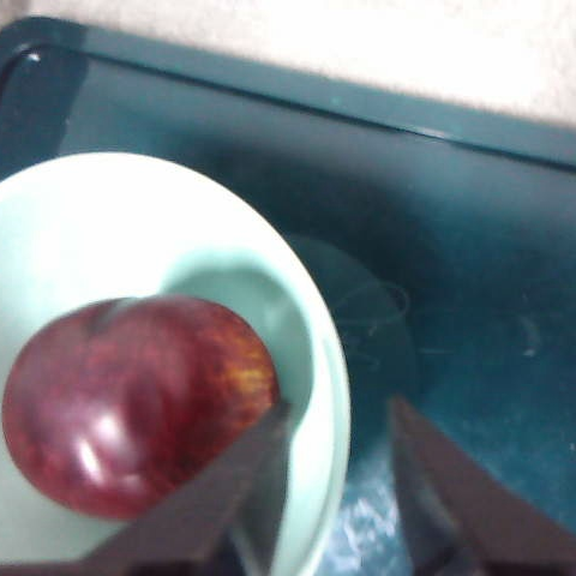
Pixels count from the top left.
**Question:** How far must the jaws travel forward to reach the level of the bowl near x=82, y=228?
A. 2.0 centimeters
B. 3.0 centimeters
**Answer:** B. 3.0 centimeters

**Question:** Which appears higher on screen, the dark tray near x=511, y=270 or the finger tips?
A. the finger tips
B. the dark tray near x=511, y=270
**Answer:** B. the dark tray near x=511, y=270

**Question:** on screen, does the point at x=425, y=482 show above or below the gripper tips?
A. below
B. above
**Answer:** A. below

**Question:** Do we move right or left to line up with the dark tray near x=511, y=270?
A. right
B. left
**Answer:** A. right

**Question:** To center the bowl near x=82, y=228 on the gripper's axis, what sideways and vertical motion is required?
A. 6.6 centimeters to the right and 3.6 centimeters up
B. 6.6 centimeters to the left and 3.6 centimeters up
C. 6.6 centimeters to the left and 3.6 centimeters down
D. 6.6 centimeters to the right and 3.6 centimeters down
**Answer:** B. 6.6 centimeters to the left and 3.6 centimeters up

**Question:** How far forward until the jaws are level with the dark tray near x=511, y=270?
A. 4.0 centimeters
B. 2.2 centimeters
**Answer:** A. 4.0 centimeters

